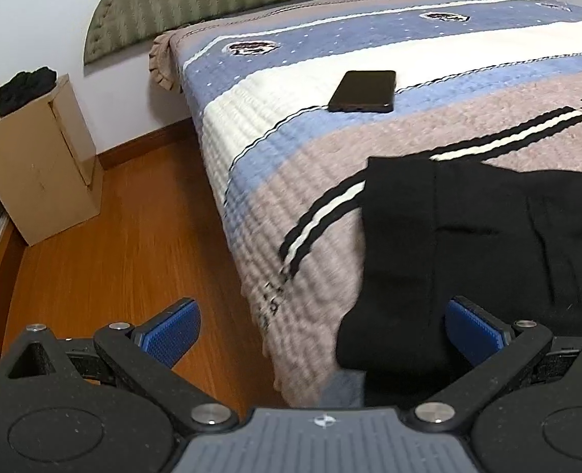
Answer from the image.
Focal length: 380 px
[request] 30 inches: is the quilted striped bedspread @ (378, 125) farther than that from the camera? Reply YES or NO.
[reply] NO
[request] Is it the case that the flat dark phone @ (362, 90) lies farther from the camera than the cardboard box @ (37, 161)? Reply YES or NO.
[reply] NO
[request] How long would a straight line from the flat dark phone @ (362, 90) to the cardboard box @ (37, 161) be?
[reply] 46.9 inches
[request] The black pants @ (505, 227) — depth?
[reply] 7.4 inches
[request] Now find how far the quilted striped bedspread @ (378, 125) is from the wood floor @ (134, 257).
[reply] 37.9 inches
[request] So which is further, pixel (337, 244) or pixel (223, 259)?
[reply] pixel (223, 259)
